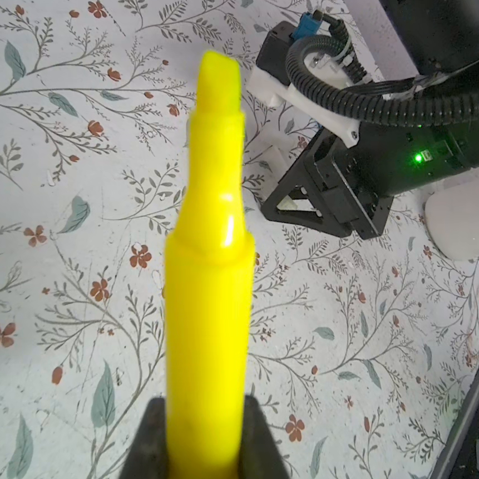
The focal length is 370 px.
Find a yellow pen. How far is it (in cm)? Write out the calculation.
Pixel: (208, 280)
Endpoints: (164, 296), (251, 297)
Span in pixels = sqrt((251 - 164)^2 + (297 - 296)^2) = 87 px
Real span: about 1.4 cm
Depth = focal length * real span / span in pixels = 370 * 1.4 / 87 = 6.0 cm
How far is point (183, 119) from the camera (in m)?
0.31
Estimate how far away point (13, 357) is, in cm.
18.7
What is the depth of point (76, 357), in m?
0.20
